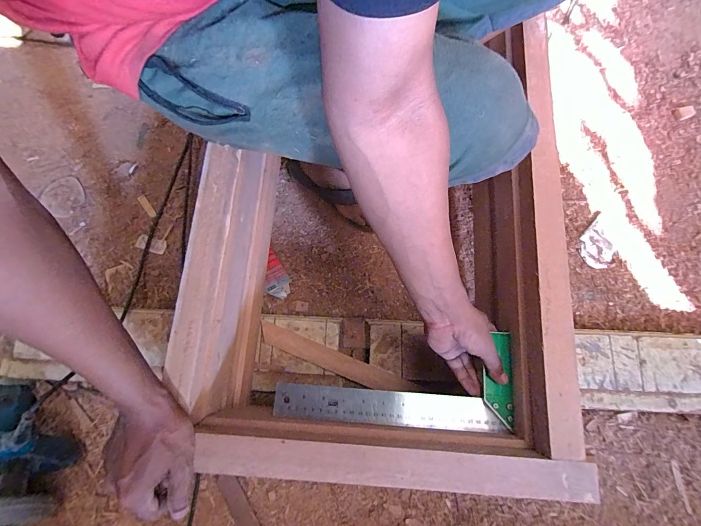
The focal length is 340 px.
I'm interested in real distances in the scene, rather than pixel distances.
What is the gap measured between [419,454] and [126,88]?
52.1 cm

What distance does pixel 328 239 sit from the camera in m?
0.730

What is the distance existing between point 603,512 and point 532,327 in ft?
1.503

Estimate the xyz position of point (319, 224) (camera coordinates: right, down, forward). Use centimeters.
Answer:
(-6.8, -8.3, 74.3)

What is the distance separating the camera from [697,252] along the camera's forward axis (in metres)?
0.747

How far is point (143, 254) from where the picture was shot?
70.8cm

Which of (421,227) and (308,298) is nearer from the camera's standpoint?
(421,227)

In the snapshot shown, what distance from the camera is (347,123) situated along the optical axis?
0.264 meters

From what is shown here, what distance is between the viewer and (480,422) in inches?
17.23

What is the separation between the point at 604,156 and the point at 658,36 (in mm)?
423

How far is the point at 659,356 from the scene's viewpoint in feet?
2.043

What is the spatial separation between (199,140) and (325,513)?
31.38 inches

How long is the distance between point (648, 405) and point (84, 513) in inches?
39.43

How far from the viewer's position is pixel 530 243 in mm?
437

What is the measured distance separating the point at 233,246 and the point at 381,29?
1.160ft

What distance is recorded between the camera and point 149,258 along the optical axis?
70.5 centimetres

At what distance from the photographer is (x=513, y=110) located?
1.005 feet

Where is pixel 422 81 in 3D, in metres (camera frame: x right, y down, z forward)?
(0.052, -0.131, 0.246)

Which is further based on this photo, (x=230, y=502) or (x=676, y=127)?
(x=676, y=127)

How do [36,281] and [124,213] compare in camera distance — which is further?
[124,213]

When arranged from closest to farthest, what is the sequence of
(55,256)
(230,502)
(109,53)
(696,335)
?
(55,256), (109,53), (230,502), (696,335)

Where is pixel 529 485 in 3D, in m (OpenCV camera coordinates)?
(0.189, 0.235, 0.363)

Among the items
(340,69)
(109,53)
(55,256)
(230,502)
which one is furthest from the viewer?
(230,502)
